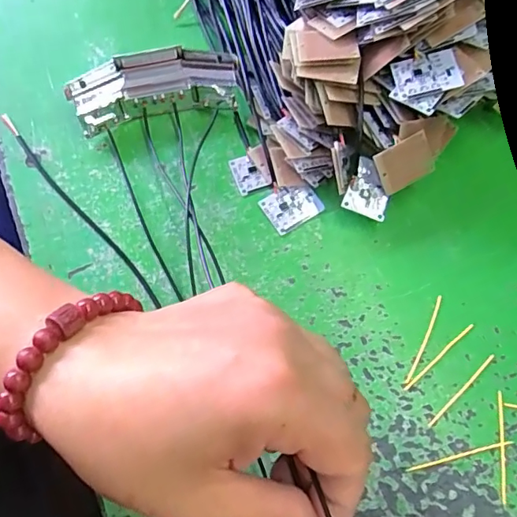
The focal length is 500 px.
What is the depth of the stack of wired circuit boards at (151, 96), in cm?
30.5
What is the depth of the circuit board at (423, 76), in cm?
26.3
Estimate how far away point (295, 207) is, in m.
0.290
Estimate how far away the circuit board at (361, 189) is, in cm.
28.2
